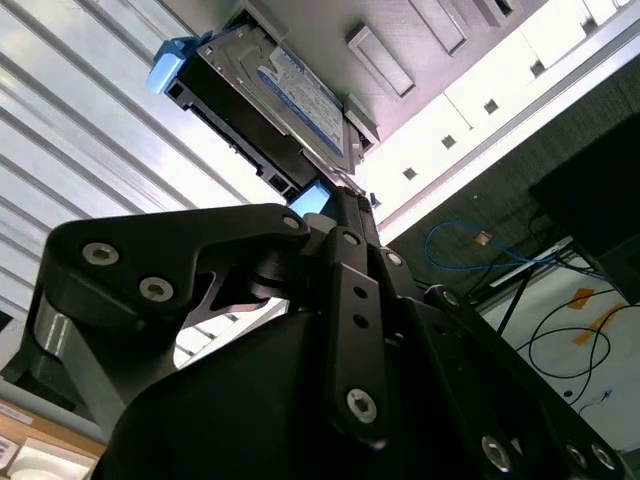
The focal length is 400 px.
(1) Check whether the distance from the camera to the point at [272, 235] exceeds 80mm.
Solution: yep
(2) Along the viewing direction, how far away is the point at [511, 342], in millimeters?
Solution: 1433mm
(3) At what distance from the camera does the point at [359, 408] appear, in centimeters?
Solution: 6.6cm
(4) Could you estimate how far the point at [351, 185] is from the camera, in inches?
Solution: 7.3in
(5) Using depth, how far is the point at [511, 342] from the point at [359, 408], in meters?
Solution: 1.573m
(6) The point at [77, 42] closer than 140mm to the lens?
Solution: nope
